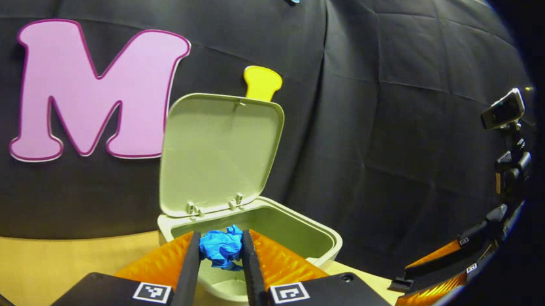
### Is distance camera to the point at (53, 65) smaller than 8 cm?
no

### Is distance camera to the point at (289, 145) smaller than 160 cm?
yes

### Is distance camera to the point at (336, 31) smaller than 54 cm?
no

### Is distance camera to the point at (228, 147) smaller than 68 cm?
yes

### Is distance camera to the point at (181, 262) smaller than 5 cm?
no

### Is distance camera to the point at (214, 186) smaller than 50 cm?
yes

